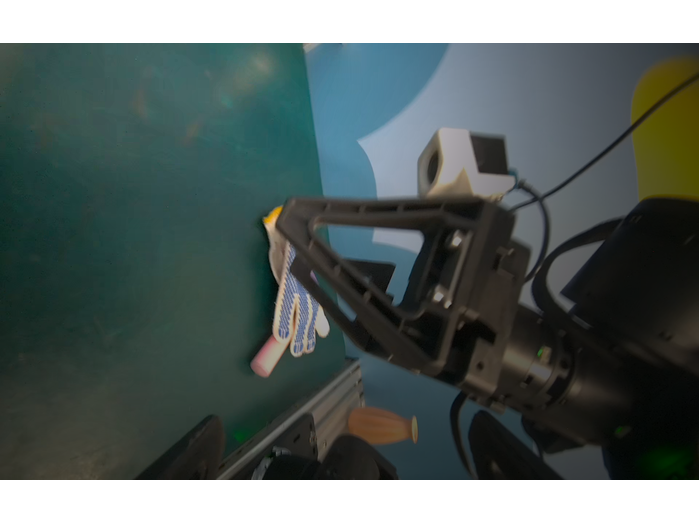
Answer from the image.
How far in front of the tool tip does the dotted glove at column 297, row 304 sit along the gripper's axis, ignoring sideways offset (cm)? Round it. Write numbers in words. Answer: Twenty-one centimetres
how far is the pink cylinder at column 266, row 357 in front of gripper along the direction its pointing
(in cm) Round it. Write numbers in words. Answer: Sixteen centimetres
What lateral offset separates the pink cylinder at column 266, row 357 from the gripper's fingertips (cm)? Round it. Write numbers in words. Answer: Nine centimetres to the left
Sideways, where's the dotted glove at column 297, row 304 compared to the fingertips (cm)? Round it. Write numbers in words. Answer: Six centimetres to the left
